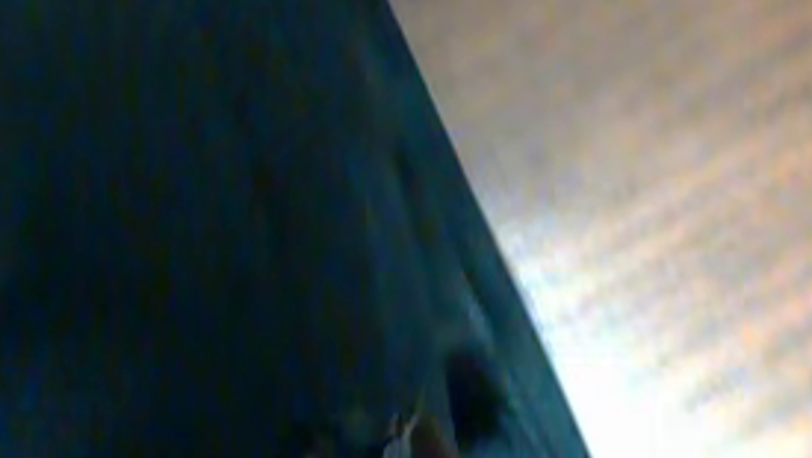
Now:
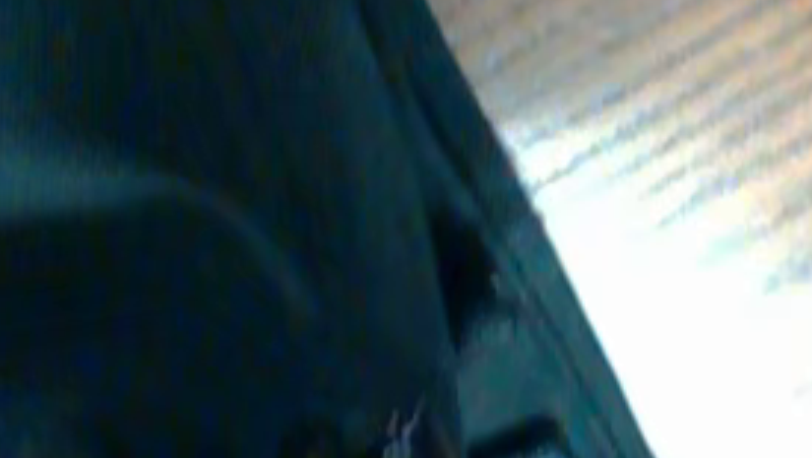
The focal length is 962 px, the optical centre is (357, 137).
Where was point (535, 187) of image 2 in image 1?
[547, 330]
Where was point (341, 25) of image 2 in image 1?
[369, 172]
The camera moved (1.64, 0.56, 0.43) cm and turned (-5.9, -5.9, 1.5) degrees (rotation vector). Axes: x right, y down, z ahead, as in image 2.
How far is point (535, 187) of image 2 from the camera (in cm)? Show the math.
In image 1: (547, 330)
Lens distortion: small
Corrected for the turn = (547, 330) rotated by (5.9, 5.9, -1.5) degrees = (653, 226)
Parallax in x = 653 - 535 = 118 px
Pixels from centre = 653 - 357 = 296 px
Depth = (focal length * move right - pixels from centre * move ahead) / parallax = (962 * 1.64 - 296 * 0.43) / 118 = (1577.68 - 127.28) / 118 = 1450.4 / 118 = 12.3 cm
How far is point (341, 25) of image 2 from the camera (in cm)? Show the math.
In image 1: (369, 172)
Lens distortion: small
Corrected for the turn = (369, 172) rotated by (5.9, 5.9, -1.5) degrees = (468, 71)
Parallax in x = 468 - 341 = 127 px
Pixels from centre = 468 - 357 = 111 px
Depth = (focal length * move right - pixels from centre * move ahead) / parallax = (962 * 1.64 - 111 * 0.43) / 127 = (1577.68 - 47.73) / 127 = 1529.95 / 127 = 12.0 cm
